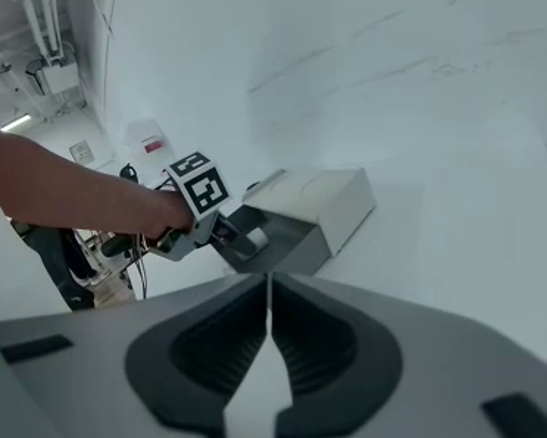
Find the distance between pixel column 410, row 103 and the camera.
about 389 mm
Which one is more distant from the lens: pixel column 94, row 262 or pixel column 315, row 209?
pixel column 94, row 262
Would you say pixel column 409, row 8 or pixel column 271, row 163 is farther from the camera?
pixel column 271, row 163
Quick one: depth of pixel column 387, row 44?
about 336 mm
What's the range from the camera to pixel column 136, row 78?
about 1198 mm
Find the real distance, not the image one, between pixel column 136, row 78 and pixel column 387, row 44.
about 1604 mm
